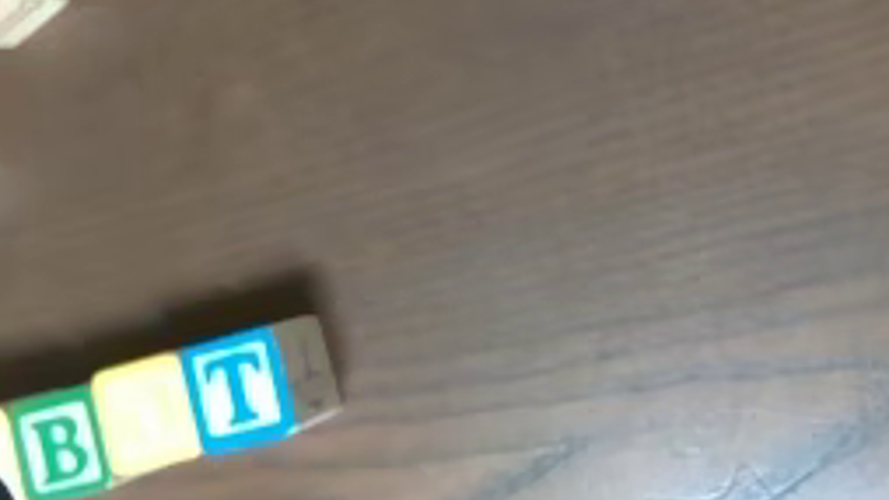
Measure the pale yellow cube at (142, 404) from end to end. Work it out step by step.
True size ≈ 2.9 cm
Edge pixels: (131, 366), (161, 466)
Apparent size = √((161 − 131)² + (466 − 366)²) = 104 px
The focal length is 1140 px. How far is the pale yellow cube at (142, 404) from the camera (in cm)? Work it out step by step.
Distance = focal length × true size / apparent size = 1140 × 2.9 / 104 = 31.8 cm
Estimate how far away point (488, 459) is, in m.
0.328
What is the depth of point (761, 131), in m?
0.312
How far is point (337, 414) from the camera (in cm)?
33.9
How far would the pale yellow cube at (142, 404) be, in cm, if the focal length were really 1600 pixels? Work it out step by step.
Distance = focal length × true size / apparent size = 1600 × 2.9 / 104 = 44.6 cm
